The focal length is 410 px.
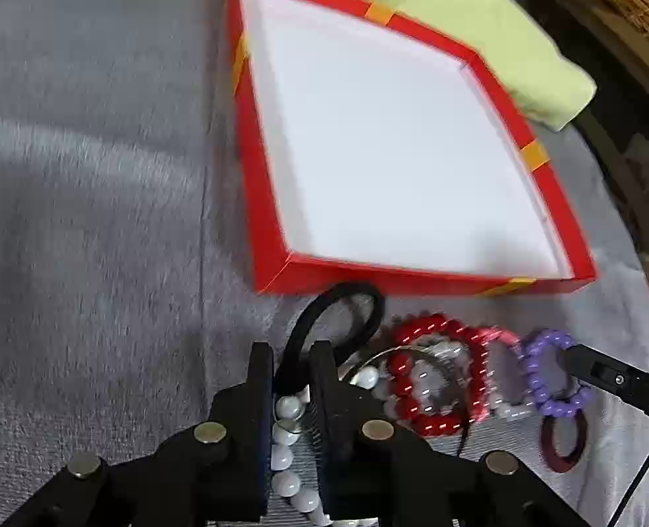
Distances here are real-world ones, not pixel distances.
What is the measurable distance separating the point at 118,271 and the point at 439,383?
5.65 inches

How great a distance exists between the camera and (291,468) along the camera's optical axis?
4.98 inches

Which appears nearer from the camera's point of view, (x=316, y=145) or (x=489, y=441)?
(x=489, y=441)

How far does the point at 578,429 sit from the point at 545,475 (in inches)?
2.02

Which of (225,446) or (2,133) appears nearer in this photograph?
(225,446)

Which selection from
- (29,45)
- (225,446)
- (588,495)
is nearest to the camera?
(225,446)

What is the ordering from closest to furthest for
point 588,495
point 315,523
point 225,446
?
point 225,446 → point 315,523 → point 588,495

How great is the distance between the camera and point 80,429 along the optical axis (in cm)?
9.9

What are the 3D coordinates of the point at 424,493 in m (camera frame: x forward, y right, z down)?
(0.065, 0.019, 0.042)

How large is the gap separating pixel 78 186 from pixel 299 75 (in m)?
0.157

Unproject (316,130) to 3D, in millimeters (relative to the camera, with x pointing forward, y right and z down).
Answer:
(215, -4, -73)

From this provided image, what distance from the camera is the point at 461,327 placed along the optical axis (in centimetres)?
18.6

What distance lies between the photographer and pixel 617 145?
769 mm

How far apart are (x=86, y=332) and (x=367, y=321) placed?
0.356 feet

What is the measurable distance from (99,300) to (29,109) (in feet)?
0.337

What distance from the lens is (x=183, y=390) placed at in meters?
0.123

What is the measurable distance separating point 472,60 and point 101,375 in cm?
42.5

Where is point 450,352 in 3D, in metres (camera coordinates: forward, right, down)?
(0.183, 0.060, 0.042)

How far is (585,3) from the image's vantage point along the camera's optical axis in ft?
1.821

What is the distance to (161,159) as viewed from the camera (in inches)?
6.47

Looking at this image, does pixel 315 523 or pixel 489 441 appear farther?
pixel 489 441

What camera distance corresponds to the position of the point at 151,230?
5.75 inches

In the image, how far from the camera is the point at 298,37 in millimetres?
261
